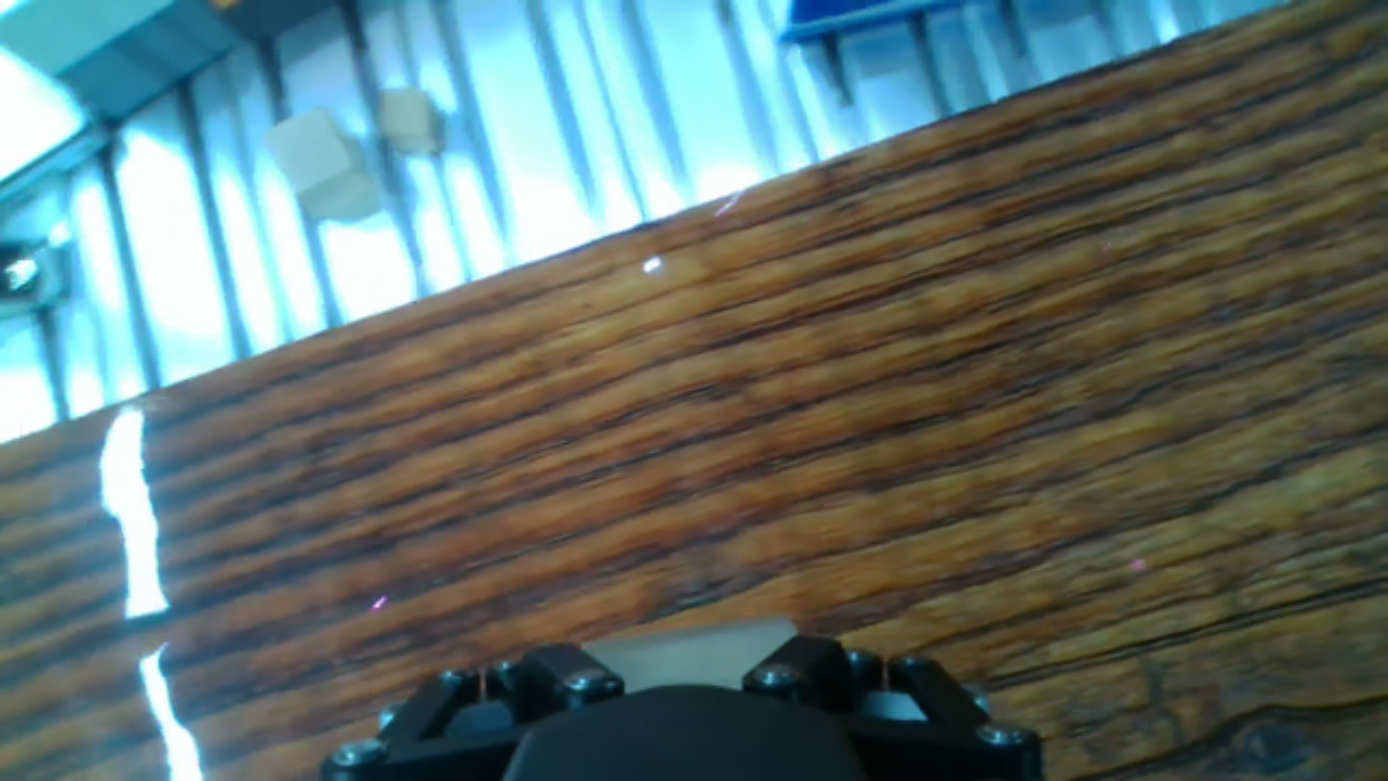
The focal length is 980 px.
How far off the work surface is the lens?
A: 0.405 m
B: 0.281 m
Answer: A
